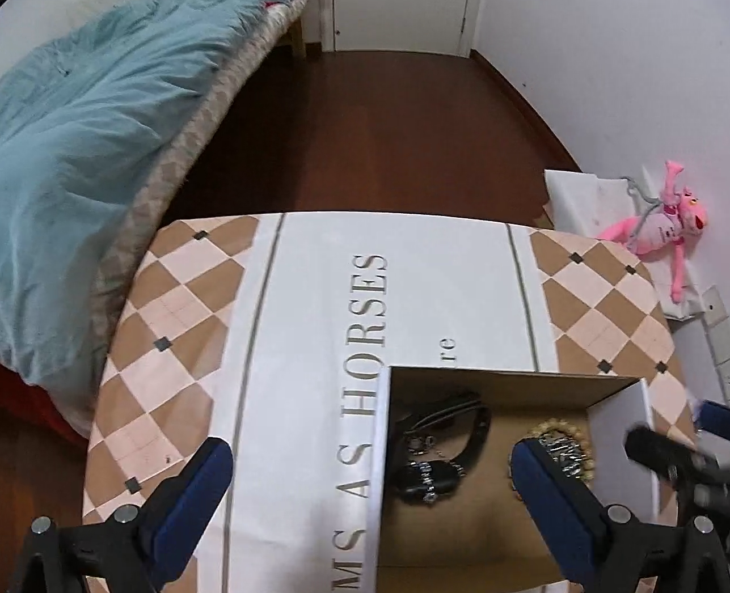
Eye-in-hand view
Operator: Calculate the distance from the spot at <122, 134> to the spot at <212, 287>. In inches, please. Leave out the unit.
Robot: 9.5
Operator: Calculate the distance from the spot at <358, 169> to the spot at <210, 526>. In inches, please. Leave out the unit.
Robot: 43.0
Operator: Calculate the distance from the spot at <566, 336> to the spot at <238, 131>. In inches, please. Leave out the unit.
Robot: 56.0
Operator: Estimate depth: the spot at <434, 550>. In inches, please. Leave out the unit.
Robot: 7.1
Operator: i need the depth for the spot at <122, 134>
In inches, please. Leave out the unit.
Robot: 12.0
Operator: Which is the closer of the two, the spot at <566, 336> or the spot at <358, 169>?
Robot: spot at <566, 336>
